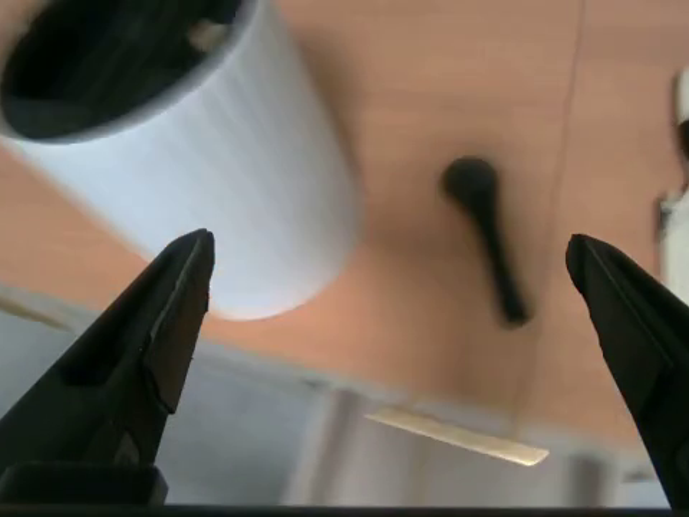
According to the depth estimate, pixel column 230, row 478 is 109.2 centimeters from the camera.
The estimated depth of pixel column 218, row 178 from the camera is 23.6 centimeters.
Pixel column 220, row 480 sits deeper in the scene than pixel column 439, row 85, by 65.5 centimeters.
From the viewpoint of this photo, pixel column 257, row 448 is 110.5 centimeters away.
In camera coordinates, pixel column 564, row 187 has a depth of 35.9 centimeters.
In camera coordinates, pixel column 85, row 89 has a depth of 24.8 centimeters.
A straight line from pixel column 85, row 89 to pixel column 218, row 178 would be 8.8 centimeters long.
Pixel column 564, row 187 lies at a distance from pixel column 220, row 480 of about 103.7 centimeters.
